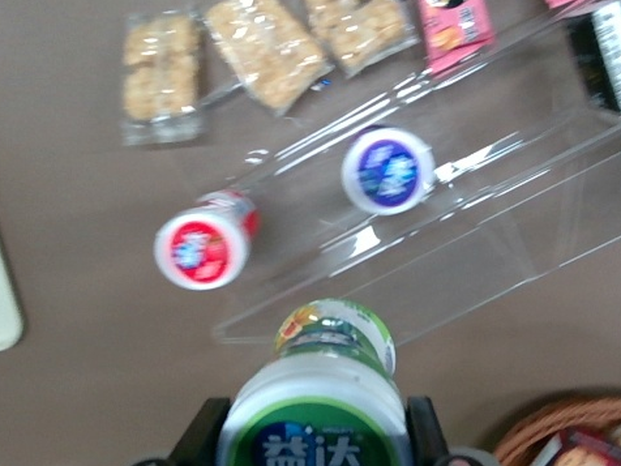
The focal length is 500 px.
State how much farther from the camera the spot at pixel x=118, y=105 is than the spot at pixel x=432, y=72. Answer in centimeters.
7.6 cm.
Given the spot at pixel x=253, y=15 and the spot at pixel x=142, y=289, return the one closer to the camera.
Should be the spot at pixel x=253, y=15.
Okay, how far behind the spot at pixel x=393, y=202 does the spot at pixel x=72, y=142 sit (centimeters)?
Roughly 17.8 cm farther from the camera.
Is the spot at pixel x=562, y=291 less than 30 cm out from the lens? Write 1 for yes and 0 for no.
0
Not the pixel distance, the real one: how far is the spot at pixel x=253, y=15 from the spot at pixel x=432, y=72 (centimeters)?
About 15.9 cm.
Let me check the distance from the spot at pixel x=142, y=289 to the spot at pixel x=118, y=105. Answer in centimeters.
About 18.6 cm, straight-line.
